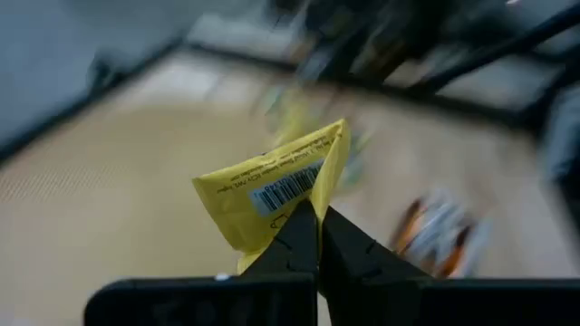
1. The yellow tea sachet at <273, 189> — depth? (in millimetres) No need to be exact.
107 millimeters.
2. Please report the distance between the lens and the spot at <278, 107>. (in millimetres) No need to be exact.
508 millimeters.
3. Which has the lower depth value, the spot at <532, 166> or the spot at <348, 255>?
The spot at <348, 255>.
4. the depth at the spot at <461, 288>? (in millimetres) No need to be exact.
36 millimeters.
